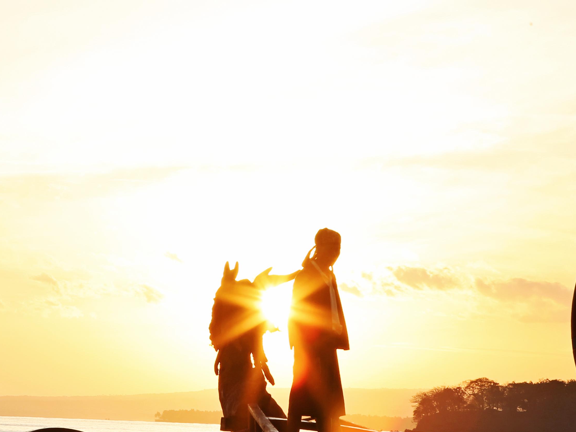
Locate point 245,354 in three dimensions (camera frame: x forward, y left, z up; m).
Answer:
(13.73, 0.55, -1.75)

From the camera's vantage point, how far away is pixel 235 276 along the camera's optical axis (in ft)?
43.4

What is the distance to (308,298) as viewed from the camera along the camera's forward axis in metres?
11.5

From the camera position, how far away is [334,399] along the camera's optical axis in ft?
38.9

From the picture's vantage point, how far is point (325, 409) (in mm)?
11762

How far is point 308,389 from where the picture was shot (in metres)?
12.0

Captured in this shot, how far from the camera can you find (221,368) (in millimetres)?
13784

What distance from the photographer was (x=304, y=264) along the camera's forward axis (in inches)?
457

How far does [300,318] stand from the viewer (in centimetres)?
1168

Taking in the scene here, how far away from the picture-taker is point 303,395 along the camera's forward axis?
12332 millimetres

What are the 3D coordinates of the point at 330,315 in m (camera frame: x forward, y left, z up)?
(11.69, -0.44, -1.06)
